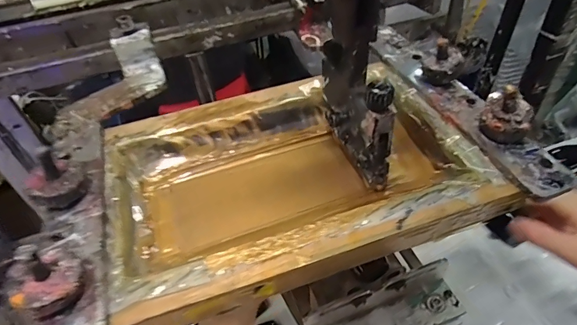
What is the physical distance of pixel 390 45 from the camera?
13.33 inches

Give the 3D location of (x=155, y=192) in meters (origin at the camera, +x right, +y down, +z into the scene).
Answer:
(-0.092, 0.021, 0.271)

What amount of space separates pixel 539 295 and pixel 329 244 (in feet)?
1.335

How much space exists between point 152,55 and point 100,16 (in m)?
0.063

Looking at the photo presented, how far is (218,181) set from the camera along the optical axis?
275mm

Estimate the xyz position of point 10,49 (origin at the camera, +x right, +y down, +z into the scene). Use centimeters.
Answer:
(-23.6, -9.5, 34.4)

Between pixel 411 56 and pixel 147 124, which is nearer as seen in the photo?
pixel 147 124

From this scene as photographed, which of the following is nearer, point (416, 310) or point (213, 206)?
point (213, 206)

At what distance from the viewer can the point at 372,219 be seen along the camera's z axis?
0.212 metres

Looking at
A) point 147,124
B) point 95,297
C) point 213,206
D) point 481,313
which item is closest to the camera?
point 95,297

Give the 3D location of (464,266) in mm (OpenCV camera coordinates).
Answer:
(232, 138, 490)

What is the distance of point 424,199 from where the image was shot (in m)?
0.219

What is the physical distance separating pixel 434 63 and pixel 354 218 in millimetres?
142

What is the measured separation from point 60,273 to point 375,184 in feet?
0.590

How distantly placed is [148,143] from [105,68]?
0.313 ft

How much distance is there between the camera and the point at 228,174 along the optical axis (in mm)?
277

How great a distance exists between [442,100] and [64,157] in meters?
0.264

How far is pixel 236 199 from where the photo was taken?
264 millimetres

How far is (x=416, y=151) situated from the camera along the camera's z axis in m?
0.275

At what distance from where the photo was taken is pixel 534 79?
2.139 feet

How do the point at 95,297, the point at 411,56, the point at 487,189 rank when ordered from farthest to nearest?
the point at 411,56 → the point at 487,189 → the point at 95,297

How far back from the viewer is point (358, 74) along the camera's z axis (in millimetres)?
228
